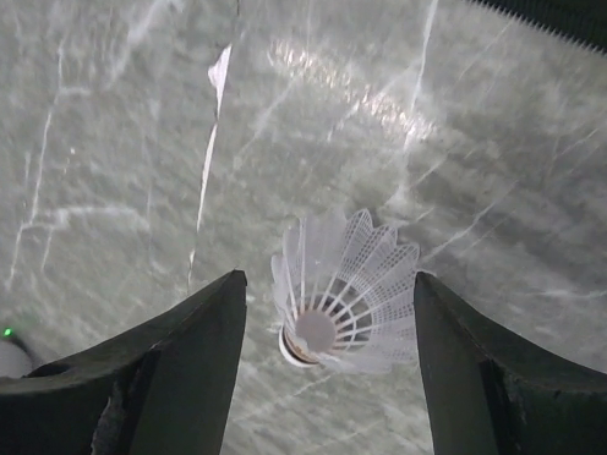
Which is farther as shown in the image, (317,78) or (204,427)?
(317,78)

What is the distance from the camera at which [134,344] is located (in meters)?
0.09

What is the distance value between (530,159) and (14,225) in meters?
0.38

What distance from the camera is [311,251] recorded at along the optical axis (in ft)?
0.69

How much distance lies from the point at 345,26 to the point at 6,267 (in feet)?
1.28

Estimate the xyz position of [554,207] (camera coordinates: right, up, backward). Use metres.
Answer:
(0.081, 0.006, -0.147)

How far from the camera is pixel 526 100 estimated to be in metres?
0.14

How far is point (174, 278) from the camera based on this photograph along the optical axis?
0.948ft

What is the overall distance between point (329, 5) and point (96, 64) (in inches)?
5.63

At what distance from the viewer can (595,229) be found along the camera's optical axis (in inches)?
5.61

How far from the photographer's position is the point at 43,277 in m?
0.40

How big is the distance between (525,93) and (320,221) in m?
0.10

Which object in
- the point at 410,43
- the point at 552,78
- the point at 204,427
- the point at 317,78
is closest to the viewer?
the point at 204,427

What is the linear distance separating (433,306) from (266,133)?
0.390 ft

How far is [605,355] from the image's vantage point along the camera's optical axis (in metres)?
0.16

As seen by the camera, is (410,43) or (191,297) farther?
(410,43)

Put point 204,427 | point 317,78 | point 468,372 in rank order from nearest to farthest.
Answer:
point 468,372 → point 204,427 → point 317,78

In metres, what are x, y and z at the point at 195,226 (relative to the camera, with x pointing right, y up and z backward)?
(-0.056, 0.000, -0.258)

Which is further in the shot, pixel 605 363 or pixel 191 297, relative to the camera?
pixel 605 363

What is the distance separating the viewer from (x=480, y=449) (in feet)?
0.24

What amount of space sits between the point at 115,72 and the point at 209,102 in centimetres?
6.3

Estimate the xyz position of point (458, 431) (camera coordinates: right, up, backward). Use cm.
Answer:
(2.9, -3.8, -8.8)

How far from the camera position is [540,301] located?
16.3cm
